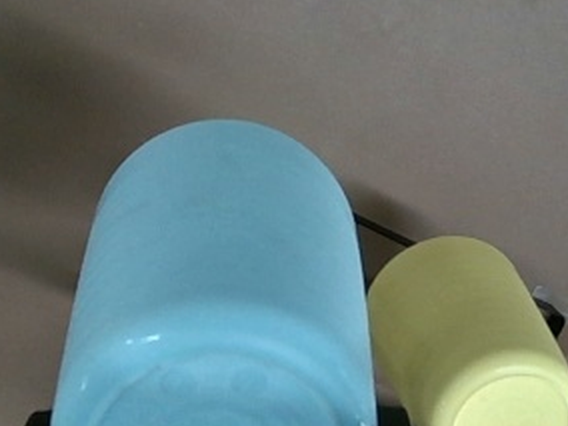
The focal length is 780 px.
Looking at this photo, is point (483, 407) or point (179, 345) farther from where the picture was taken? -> point (483, 407)
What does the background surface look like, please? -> It is a plain, greyish-brown surface with some soft shadows.
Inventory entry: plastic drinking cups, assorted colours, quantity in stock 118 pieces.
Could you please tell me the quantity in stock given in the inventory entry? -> 118 pieces
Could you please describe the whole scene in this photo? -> A light blue cup and a yellow cup are seen close up, with their bases turned towards the camera. Parts of something thin and black show behind and beside them. The background is a plain greyish-brown surface with soft shadows.
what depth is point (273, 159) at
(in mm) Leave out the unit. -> 196
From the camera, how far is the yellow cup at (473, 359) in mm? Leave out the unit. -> 285
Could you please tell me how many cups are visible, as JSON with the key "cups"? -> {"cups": 2}
